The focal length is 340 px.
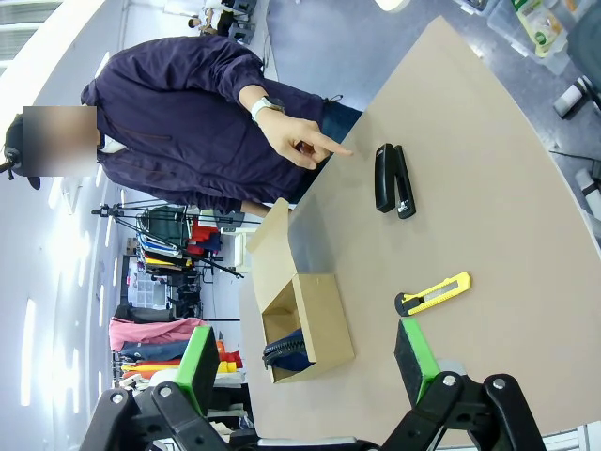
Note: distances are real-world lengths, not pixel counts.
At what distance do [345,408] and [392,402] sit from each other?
154 mm

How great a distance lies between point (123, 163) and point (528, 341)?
0.899m

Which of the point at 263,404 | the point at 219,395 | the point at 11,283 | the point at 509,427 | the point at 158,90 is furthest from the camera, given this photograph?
the point at 11,283

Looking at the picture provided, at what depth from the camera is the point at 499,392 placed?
0.083m

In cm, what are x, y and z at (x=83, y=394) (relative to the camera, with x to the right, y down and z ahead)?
(-355.6, 264.7, 431.1)

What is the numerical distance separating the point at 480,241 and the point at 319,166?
596 millimetres

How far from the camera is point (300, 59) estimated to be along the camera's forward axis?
3.082 m

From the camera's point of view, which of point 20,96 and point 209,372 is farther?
point 20,96

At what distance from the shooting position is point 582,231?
0.260m

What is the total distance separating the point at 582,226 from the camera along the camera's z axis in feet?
0.855

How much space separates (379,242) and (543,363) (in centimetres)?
33.9

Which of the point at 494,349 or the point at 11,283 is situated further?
the point at 11,283

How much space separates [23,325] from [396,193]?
3608 millimetres

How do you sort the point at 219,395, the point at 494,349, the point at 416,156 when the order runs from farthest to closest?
1. the point at 219,395
2. the point at 416,156
3. the point at 494,349

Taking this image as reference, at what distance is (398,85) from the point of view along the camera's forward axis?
1.759 ft

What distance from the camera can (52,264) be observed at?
11.354ft

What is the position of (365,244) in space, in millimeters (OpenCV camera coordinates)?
(117, 23, 607)

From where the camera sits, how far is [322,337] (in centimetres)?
60.8

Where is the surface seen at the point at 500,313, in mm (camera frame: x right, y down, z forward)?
(236, 96, 348)

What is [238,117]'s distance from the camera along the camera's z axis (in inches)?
30.53

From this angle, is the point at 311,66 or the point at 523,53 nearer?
the point at 523,53

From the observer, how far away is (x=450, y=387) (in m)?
0.089

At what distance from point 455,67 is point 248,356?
1.132 metres
